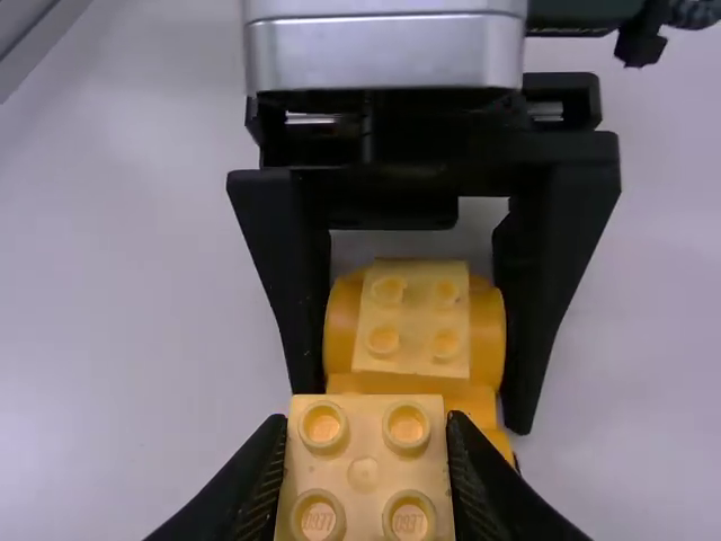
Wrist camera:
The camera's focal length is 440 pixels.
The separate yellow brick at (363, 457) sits 0.01 meters from the gripper's fingertips.
